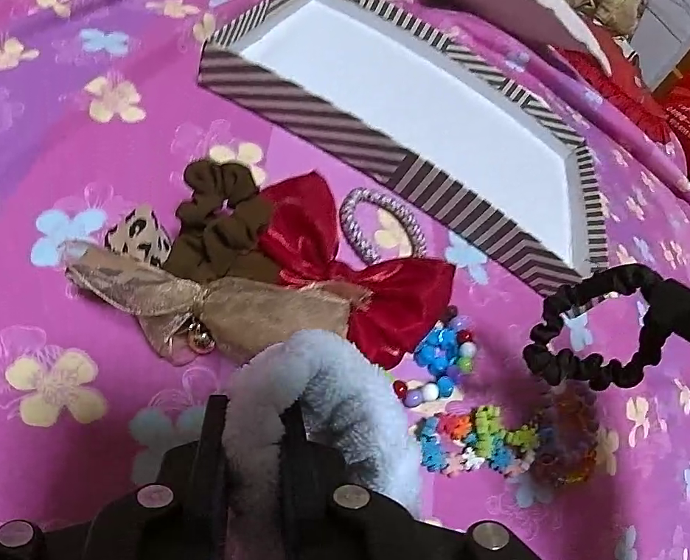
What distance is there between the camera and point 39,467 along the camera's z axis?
13.9 centimetres

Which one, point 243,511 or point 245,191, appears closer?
point 243,511

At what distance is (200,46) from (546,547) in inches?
16.41

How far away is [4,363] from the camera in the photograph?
151 millimetres

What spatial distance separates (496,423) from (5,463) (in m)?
0.244

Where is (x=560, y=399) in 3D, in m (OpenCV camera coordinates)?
(0.150, 0.078, 0.277)

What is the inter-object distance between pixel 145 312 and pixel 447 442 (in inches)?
6.36

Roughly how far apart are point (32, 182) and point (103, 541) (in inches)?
8.29

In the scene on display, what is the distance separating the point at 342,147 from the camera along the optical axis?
0.286 metres

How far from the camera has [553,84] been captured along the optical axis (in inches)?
22.60

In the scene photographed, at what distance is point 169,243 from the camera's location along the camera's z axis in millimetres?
203

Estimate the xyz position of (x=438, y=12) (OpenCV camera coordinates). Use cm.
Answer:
(14.2, -35.6, 53.0)

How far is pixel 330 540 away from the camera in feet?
0.230

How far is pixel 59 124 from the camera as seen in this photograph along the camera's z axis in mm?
216

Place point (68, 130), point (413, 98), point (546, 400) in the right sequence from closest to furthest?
1. point (68, 130)
2. point (546, 400)
3. point (413, 98)

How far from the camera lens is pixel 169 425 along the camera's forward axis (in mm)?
173

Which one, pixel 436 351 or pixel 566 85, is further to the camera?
pixel 566 85

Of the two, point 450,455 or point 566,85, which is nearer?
point 450,455

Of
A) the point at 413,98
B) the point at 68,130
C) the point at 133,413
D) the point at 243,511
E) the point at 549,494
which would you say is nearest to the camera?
the point at 243,511

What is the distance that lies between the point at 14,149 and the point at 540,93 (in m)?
0.612

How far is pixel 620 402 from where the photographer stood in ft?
1.023

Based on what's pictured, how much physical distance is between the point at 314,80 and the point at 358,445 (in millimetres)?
303

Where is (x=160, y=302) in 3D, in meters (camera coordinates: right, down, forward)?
(-0.072, 0.009, 0.168)
